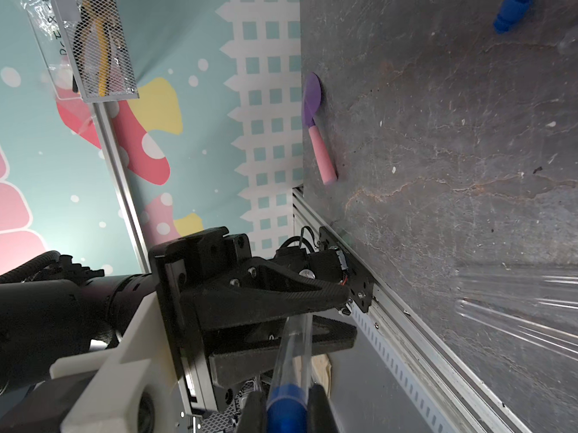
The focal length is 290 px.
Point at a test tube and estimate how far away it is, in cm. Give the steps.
Pixel: (288, 401)
Endpoints: (269, 392), (307, 394)
Size in pixels = √((307 − 269)² + (394 − 392)²) = 38 px
True size ≈ 1.2 cm
Distance from the camera = focal length × true size / size in pixels = 290 × 1.2 / 38 = 9.2 cm
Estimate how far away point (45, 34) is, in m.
0.492
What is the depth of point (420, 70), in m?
0.296
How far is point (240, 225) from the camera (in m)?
0.803
